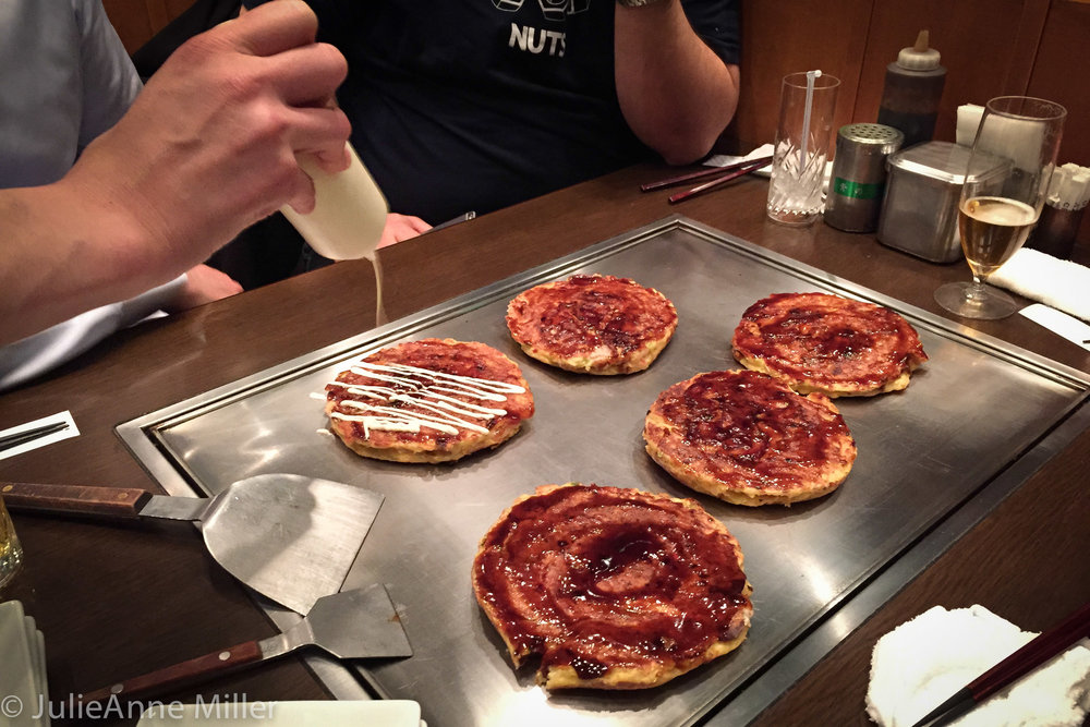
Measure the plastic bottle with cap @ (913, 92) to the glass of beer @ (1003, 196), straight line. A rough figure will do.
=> 166 millimetres
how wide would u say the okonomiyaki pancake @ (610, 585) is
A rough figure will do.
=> 174 millimetres
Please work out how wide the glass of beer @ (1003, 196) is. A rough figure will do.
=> 65 millimetres
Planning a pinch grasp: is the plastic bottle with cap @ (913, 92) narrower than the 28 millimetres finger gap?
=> nope
